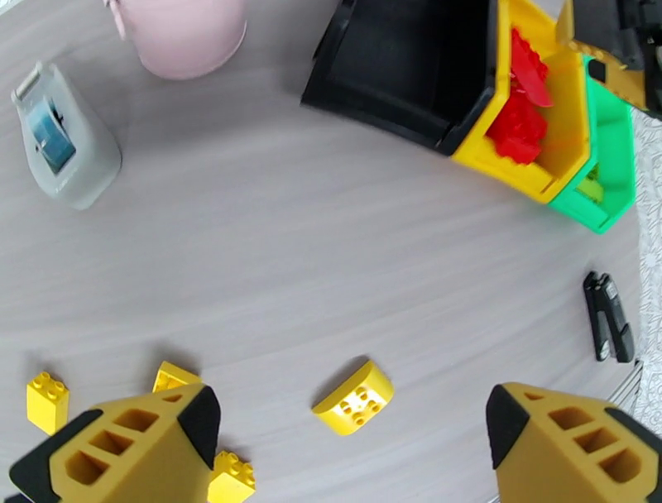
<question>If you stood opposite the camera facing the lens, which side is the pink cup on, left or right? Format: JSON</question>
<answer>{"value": "right"}</answer>
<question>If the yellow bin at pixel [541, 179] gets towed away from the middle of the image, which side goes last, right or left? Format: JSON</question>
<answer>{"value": "left"}</answer>
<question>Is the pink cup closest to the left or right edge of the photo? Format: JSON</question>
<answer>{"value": "left"}</answer>
